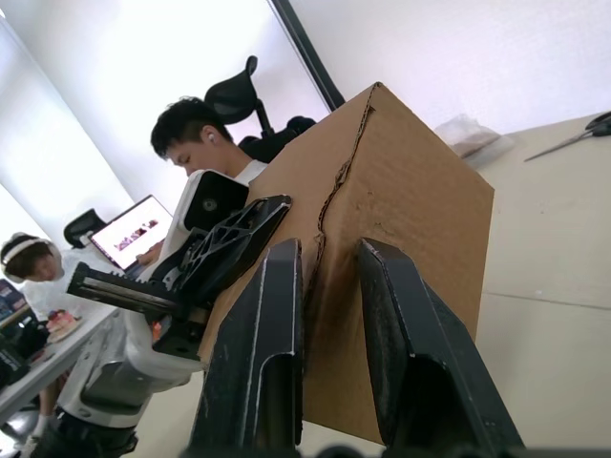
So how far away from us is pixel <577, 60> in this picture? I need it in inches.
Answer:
Somewhere near 24.8 in.
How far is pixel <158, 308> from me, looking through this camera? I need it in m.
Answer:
About 0.174 m from the camera.
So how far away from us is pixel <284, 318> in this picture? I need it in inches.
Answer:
That's 2.6 in.
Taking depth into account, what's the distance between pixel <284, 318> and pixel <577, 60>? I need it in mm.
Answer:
Around 793 mm, point to point.
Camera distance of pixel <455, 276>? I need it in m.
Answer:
Close to 0.131 m.
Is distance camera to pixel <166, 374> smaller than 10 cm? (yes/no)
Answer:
no
